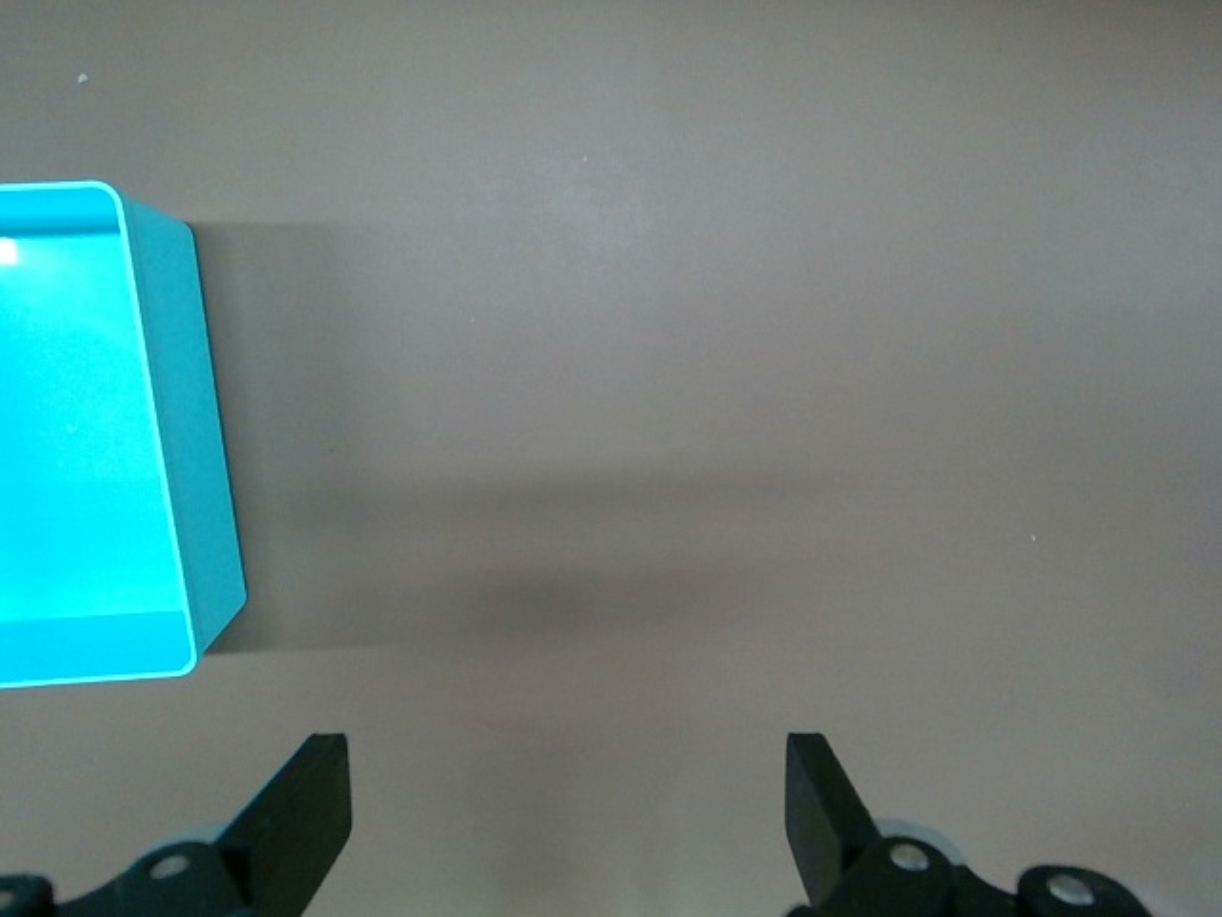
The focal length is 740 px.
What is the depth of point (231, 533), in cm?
57.5
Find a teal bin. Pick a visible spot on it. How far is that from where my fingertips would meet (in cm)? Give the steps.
Where the fingertips would meet: at (570, 746), depth ≈ 16.4 cm
Teal bin: at (121, 562), depth ≈ 58.9 cm
Ahead = object depth - fingertip depth = 58.9 - 16.4 = 42.5 cm
Right of the fingertips ≈ -38.8 cm
Down from the fingertips ≈ 1.5 cm
Total distance = √(ahead² + right² + down²) = √(42.5² + (-38.8)² + 1.5²) = 57.6 cm
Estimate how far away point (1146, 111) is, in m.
0.56
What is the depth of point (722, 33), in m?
0.53
